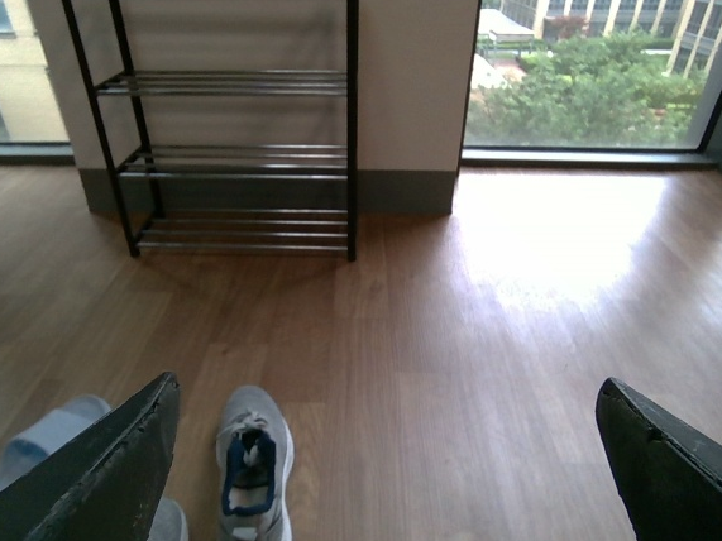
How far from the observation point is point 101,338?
2.855 ft

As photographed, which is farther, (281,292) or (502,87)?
(502,87)

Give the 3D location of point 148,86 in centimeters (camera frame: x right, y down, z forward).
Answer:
(-44.3, -38.4, 103.9)

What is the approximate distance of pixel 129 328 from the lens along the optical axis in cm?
89.6

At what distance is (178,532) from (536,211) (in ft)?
3.81

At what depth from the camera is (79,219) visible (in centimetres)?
127.8

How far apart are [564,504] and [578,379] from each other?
0.24m

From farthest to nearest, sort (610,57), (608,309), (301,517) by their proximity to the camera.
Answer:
1. (610,57)
2. (608,309)
3. (301,517)

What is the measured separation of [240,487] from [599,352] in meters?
0.65

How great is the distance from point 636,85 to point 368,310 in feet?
4.04

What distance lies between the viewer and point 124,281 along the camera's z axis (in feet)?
3.37

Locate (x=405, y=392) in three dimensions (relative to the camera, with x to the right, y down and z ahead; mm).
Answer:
(68, 189, 781)

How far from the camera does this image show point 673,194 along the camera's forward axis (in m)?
1.50

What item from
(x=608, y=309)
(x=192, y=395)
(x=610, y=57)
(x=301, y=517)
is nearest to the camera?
(x=301, y=517)

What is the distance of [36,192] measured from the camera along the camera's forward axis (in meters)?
1.42

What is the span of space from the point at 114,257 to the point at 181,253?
14.8cm

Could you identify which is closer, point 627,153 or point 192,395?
point 192,395

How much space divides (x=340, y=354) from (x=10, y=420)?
1.646 ft

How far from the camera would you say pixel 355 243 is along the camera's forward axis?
1133 mm

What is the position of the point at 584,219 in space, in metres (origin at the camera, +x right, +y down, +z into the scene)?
(0.591, -0.135, 1.344)

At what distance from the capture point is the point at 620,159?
63.78 inches

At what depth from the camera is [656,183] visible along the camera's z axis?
1572mm

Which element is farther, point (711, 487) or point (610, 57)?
point (610, 57)
